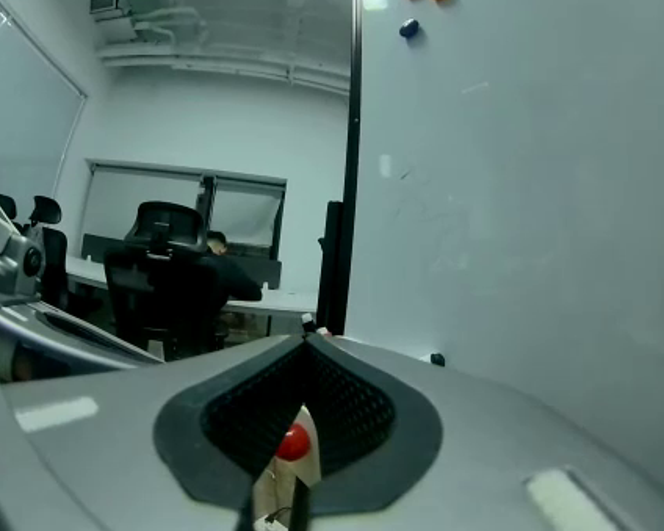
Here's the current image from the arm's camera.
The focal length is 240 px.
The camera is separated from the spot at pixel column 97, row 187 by 167 centimeters.
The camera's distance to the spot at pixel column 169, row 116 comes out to 172 centimeters.
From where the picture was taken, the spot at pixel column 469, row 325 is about 19 centimeters away.
